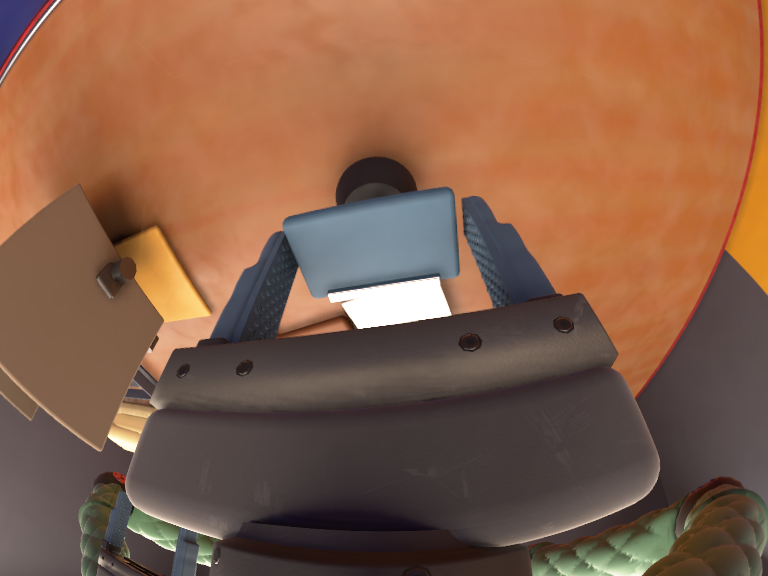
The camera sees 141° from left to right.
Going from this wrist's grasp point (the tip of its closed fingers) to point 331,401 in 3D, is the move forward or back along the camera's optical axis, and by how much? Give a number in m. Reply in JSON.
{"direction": "back", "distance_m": 0.094}

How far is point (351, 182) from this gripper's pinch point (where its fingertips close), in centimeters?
3.3

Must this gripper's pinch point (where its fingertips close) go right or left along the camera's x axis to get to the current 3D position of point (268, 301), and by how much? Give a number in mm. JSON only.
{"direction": "left", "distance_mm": 41}

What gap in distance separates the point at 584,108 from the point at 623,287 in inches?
7.38

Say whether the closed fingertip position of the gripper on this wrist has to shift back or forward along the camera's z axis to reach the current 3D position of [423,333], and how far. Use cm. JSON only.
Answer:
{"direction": "back", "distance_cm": 8.6}

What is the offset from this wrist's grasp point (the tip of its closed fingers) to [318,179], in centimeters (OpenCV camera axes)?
(-3.8, -4.1, 3.8)

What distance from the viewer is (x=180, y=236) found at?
21.1cm

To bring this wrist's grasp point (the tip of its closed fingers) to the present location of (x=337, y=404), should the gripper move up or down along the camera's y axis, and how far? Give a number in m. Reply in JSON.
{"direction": "down", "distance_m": 0.050}

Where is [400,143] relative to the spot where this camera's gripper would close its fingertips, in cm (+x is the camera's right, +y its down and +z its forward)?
(1.4, -5.9, 2.4)

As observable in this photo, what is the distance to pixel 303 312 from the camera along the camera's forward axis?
0.264m

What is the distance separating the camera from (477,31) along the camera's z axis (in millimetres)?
127

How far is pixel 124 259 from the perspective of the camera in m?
0.158

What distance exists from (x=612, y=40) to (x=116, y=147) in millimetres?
354

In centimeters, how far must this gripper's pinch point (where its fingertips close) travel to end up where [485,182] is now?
9.0

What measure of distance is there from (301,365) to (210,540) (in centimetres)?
77.5

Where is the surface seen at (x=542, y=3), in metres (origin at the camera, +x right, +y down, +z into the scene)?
(0.092, -0.164, 0.110)

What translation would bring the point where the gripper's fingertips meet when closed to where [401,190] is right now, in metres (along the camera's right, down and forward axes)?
(0.013, -0.023, 0.009)

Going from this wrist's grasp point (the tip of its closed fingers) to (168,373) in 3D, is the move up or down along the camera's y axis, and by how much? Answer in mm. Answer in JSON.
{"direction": "down", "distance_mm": 52}

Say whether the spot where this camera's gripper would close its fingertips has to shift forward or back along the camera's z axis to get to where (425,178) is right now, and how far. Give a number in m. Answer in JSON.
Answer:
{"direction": "forward", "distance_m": 0.039}

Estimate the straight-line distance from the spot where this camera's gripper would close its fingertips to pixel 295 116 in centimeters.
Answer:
8.9
